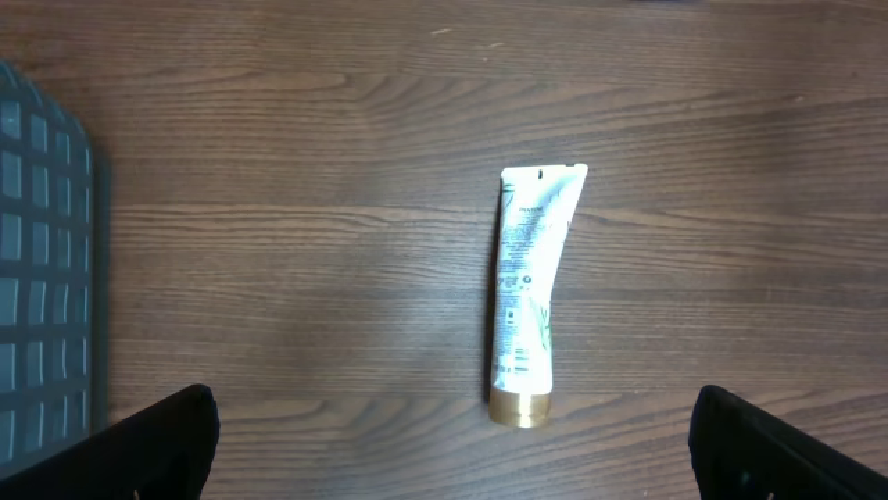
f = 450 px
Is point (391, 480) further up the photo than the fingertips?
No.

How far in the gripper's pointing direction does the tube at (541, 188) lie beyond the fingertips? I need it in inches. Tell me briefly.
Around 11.3 inches forward.

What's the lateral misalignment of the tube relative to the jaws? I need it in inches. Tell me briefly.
Best guess: 3.1 inches right.

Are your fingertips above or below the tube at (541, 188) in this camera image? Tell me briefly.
In the camera image, the fingertips are below the tube at (541, 188).

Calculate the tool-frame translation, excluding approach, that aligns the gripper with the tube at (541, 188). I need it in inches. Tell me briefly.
It's 3.1 inches right and 1.8 inches down.

